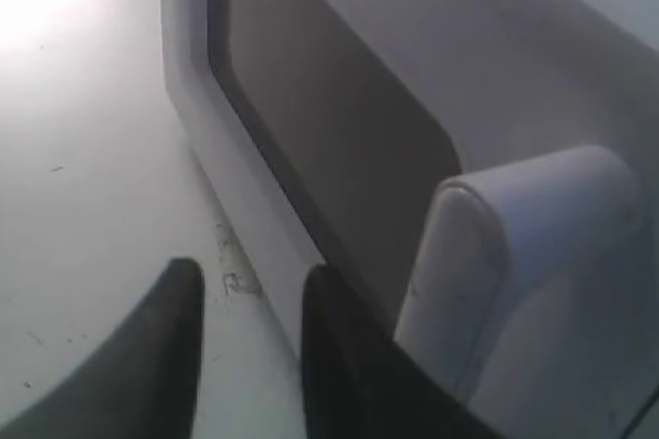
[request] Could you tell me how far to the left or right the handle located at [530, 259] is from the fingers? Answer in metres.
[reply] right: 0.048 m
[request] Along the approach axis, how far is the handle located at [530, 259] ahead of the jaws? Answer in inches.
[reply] 0.4 in
